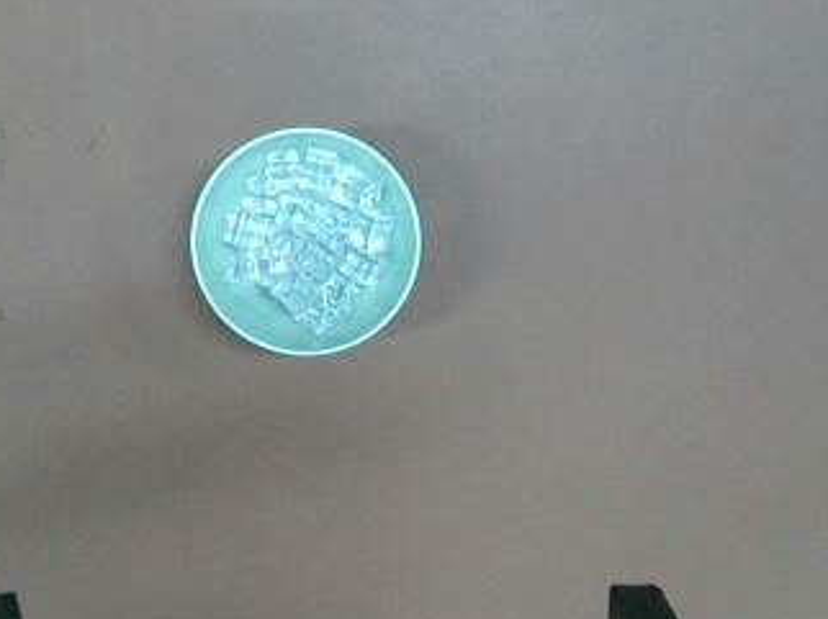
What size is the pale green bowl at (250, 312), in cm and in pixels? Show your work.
Physical span ≈ 13.5 cm
Opposite edges: (191, 242), (420, 242)
Apparent span = 420 - 191 = 229 px
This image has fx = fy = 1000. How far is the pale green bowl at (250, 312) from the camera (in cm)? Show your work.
Distance from the camera = focal length · physical span / apparent span = 1000 · 13.5 / 229 = 59.0 cm
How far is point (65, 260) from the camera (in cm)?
62.8
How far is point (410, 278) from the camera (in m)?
0.587
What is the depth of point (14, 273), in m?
0.628
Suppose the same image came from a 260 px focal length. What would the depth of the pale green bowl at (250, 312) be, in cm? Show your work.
Distance from the camera = focal length · physical span / apparent span = 260 · 13.5 / 229 = 15.3 cm
